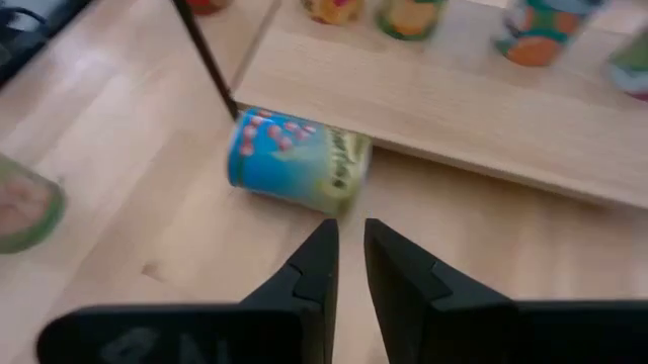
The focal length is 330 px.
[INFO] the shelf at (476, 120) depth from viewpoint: 0.278 metres
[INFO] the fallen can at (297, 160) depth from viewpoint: 0.236 metres
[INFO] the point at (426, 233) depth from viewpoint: 0.281 metres
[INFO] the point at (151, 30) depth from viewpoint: 0.371 metres
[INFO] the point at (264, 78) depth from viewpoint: 0.290 metres
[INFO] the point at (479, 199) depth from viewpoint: 0.296 metres
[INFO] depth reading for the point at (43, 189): 0.259 metres
